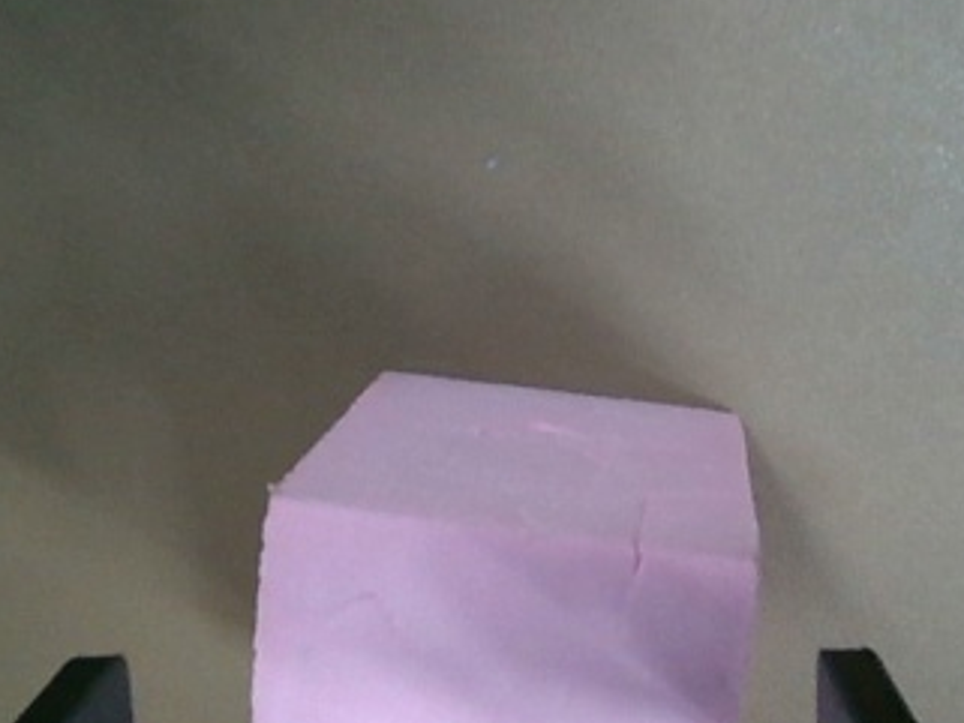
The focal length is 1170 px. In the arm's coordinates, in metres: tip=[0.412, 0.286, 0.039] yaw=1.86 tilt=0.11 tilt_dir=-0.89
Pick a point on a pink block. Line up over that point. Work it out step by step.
Pink block: at (509, 577)
Going straight down, the gripper lands at: (476, 667)
Gap right in the image ≈ 0.006 m
Gap up in the image ≈ 0.021 m
Image right, in the arm's axes = (cos(yaw), sin(yaw)) = (cos(1.86), sin(1.86)) = (-0.285, 0.958)
Image up, in the arm's axes = (-sin(yaw), cos(yaw)) = (-0.958, -0.285)
Move = gap right × image right + gap up × image up = 0.006 × (-0.285, 0.958) + 0.021 × (-0.958, -0.285) = (-0.022, 0.000) m
Target = tip + move = (0.412, 0.286) + (-0.022, 0.000) = (0.390, 0.286) m
Length of the move = √((-0.022)² + 0.000²) = 0.022 m
Lined up before moving (within 0.02 m)? 0.022 ≥ 0.02, so no
